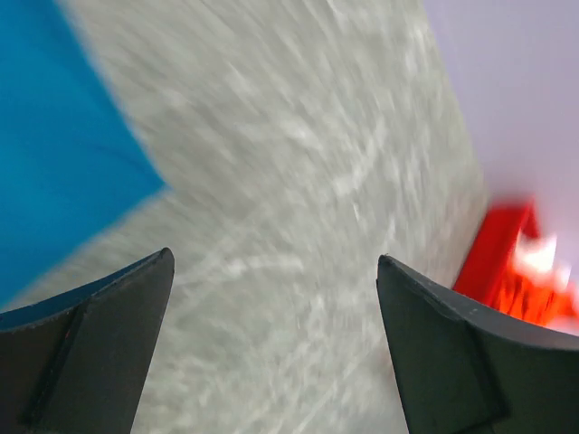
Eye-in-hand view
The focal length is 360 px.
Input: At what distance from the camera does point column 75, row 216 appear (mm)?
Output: 254 mm.
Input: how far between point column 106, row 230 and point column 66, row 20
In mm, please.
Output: 146 mm.
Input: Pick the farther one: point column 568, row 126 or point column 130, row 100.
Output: Point column 568, row 126.
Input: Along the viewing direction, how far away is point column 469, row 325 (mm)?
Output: 79 mm.
